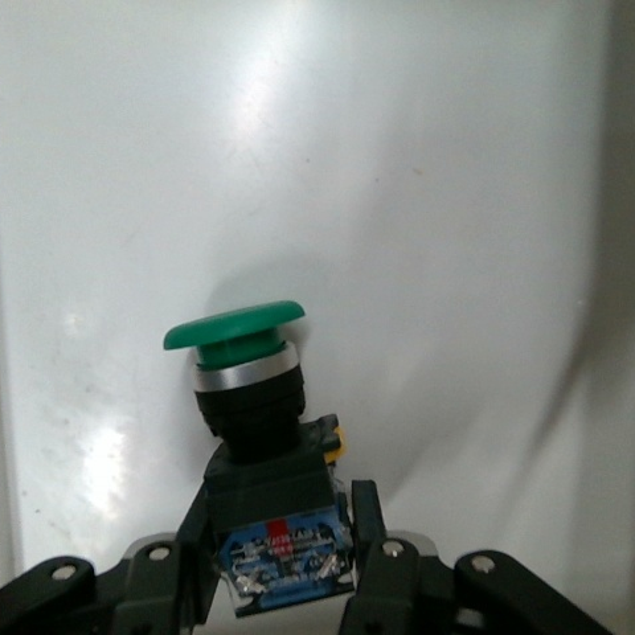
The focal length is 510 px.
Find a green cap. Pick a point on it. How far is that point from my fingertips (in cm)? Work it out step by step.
Where the fingertips would meet: pixel (287, 506), depth: about 16.4 cm
Green cap: pixel (241, 336), depth: about 12.9 cm
Ahead = object depth - fingertip depth = 12.9 - 16.4 = -3.5 cm
Right of the fingertips: about -0.9 cm
Down from the fingertips: about -5.5 cm
Straight-line distance = sqrt(ahead^2 + right^2 + down^2) = sqrt((-3.5)^2 + (-0.9)^2 + (-5.5)^2) = 6.6 cm
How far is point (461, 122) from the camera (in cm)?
15.7
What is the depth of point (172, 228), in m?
0.158
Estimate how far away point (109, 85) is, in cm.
15.2
